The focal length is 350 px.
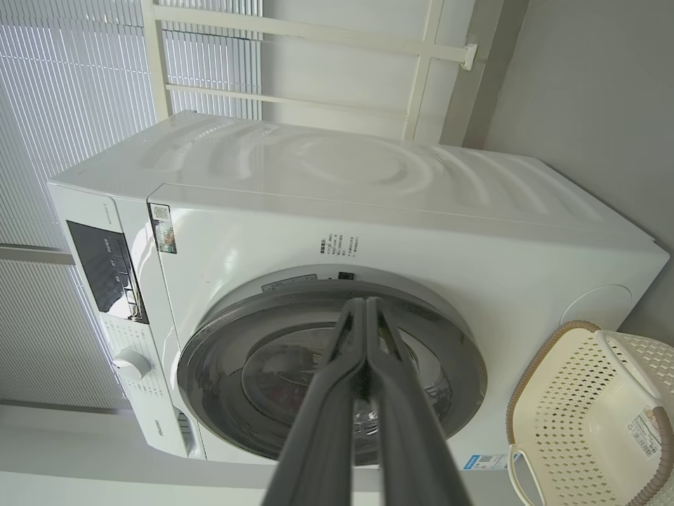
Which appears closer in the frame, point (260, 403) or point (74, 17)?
point (260, 403)

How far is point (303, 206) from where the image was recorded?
423mm

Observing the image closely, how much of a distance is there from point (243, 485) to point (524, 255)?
6.015 feet

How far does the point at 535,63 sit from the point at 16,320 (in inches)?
90.50

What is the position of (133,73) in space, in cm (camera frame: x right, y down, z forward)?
(-64.0, -56.3, 107.4)

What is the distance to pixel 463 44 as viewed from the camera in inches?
40.31

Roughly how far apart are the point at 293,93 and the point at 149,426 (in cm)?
97.9

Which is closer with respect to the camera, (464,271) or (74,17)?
(464,271)

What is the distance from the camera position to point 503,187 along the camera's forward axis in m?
0.538

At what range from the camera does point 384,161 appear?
0.586m

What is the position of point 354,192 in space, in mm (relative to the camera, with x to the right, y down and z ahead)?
(24, -84, 475)

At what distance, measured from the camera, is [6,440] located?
1810 mm

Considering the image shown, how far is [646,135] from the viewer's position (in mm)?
477

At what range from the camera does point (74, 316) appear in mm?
1621

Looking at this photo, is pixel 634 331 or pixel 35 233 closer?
pixel 634 331

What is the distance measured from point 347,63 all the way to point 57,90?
3.088 feet

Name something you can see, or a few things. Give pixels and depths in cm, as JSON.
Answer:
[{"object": "control panel", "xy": [102, 266], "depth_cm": 46.3}, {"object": "dial", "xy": [131, 365], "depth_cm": 54.3}, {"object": "machine", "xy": [397, 225], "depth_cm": 40.9}]

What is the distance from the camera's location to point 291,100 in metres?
1.071
